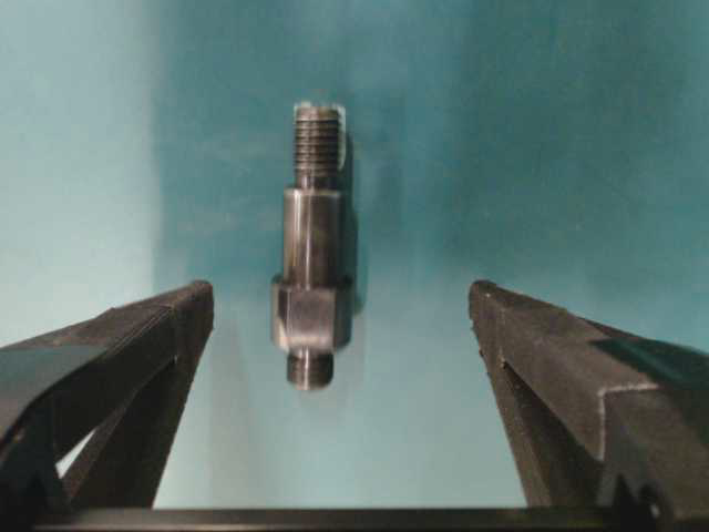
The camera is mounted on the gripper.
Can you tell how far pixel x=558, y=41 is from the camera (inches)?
around 5.9 inches
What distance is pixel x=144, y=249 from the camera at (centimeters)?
around 15.9 centimeters
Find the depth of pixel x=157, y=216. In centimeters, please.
around 15.7 centimeters
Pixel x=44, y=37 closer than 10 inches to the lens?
yep
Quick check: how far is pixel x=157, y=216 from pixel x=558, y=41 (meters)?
around 0.093 meters
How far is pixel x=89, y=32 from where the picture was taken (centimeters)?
around 14.5 centimeters
